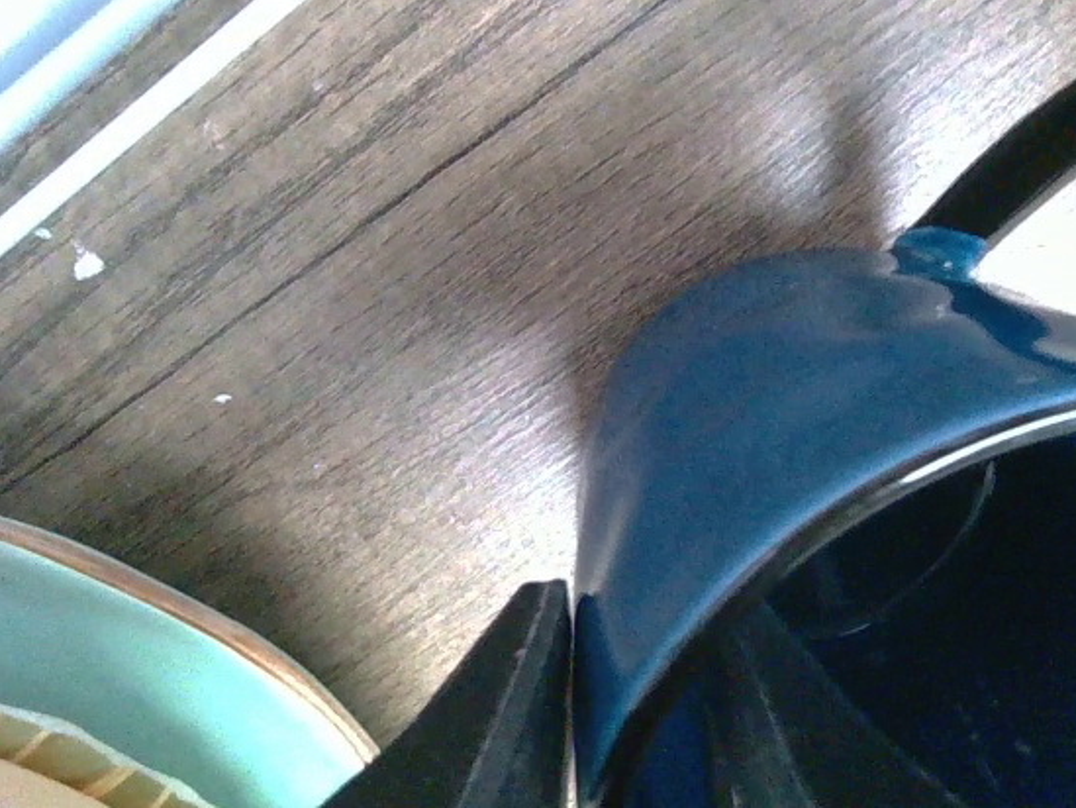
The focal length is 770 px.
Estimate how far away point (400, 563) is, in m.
0.147
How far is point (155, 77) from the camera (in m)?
0.119
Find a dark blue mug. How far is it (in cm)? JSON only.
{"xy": [918, 524], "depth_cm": 14.3}
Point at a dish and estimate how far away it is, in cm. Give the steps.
Location: (110, 652)
Edges: (129, 754), (201, 604)
Size in the image = √((201 − 129)² + (754 − 604)²) = 166 px
True size ≈ 2.7 cm
Depth = focal length × true size / size in the image = 770 × 2.7 / 166 = 12.5 cm
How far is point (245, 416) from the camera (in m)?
0.136
